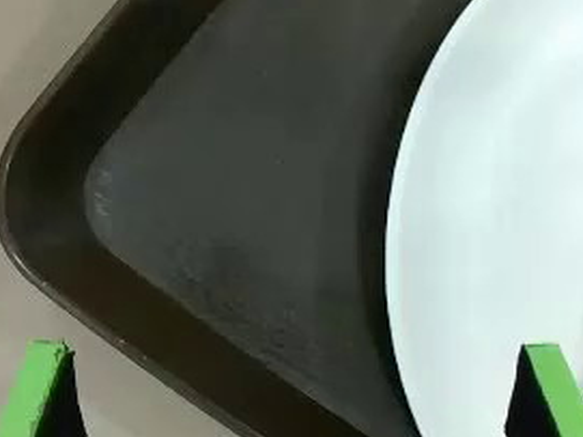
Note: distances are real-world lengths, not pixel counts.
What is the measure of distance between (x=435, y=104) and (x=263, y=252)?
72 mm

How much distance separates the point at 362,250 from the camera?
0.25 metres

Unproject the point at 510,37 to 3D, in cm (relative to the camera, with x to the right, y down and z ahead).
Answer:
(7.3, -6.0, 24.7)

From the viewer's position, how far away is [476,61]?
242 mm

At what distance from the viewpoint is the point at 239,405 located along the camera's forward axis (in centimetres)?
23.2

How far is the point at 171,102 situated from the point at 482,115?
101 millimetres

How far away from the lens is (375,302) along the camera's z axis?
0.830 ft

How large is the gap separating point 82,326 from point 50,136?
0.06m

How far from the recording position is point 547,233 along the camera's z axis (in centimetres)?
25.6

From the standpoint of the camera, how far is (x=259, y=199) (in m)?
0.25

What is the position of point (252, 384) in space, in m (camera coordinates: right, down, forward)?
(-0.012, 0.052, 0.240)

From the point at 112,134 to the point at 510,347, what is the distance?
0.15m

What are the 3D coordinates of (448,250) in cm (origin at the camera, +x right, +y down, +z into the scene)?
(4.9, 1.1, 24.1)

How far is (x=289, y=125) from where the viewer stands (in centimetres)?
25.0

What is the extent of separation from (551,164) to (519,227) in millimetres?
26

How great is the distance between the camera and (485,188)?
249 millimetres

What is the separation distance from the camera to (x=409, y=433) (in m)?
0.25

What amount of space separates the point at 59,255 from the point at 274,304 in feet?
0.23
